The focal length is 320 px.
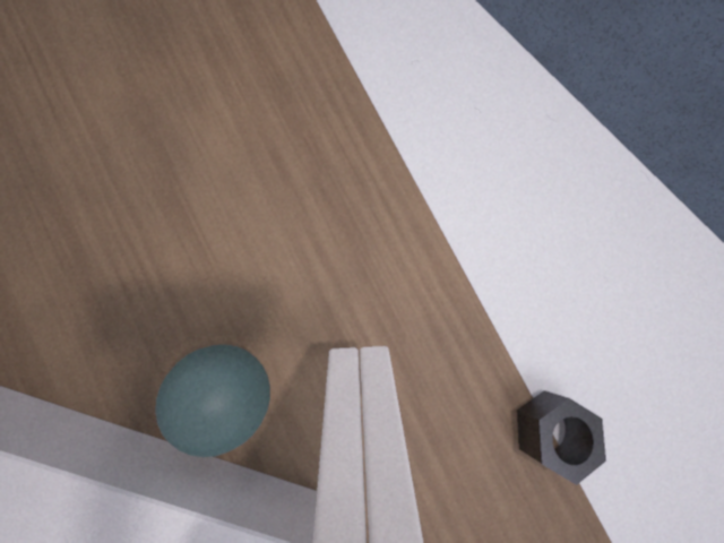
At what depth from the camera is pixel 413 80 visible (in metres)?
0.181

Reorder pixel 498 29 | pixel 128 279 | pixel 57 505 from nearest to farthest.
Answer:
pixel 57 505 < pixel 128 279 < pixel 498 29

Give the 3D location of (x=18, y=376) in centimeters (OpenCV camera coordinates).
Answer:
(-14.2, 4.3, 13.1)

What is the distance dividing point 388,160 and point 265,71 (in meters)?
0.079

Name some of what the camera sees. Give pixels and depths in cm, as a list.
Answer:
- ball [213,401]: 10.5 cm
- nut [575,442]: 15.4 cm

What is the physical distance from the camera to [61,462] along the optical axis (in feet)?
0.330

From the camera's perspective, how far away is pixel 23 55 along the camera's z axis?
151 millimetres

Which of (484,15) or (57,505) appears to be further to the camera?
(484,15)

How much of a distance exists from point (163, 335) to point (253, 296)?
4.2 centimetres

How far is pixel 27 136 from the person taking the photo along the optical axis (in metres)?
0.146

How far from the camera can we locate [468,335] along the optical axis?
0.531ft

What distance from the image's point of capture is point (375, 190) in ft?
0.545

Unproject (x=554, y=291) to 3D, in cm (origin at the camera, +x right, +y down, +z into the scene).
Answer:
(10.5, 1.1, 17.4)

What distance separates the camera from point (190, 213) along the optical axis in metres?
0.151

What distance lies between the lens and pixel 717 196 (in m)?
0.407

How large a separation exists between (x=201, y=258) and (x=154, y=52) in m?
0.109

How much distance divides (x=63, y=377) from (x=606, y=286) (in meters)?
0.269

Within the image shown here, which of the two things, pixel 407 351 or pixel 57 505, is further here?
pixel 407 351
